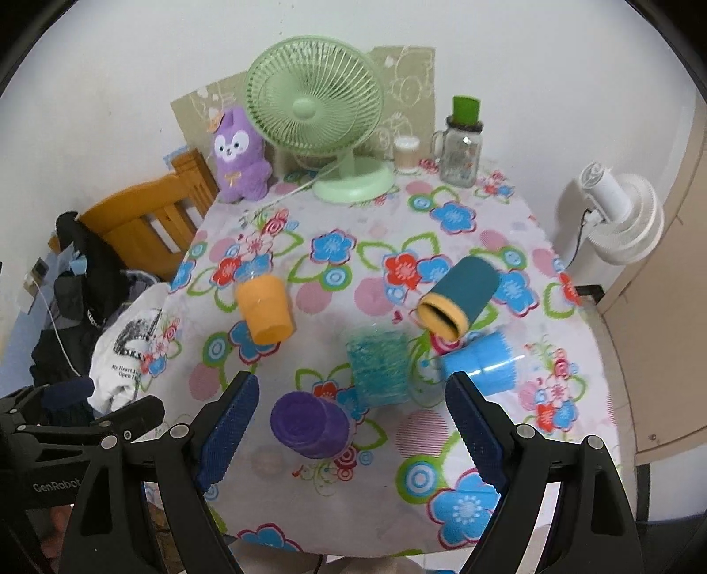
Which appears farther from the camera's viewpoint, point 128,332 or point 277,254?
point 128,332

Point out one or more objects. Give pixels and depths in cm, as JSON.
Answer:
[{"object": "purple cup", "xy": [309, 424], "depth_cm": 21.2}]

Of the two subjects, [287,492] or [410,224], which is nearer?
[287,492]

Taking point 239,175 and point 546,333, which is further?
point 239,175

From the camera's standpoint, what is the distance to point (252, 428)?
290 millimetres

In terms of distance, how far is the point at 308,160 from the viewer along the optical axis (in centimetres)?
58.5

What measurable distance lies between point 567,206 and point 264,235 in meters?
0.902

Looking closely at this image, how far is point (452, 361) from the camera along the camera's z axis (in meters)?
0.257

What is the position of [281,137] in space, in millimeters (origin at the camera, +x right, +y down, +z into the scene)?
(-112, -262, 368)

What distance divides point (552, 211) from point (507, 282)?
58.4 centimetres

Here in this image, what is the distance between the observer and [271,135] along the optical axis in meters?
0.385

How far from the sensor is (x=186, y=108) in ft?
1.410

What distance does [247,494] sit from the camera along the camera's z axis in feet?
0.794

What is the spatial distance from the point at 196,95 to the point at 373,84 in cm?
43.9

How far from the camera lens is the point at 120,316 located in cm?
60.2

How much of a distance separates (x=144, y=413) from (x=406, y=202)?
1.638 feet

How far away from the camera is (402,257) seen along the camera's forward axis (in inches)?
16.03

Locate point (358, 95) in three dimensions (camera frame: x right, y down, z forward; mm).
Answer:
(10, -283, 294)
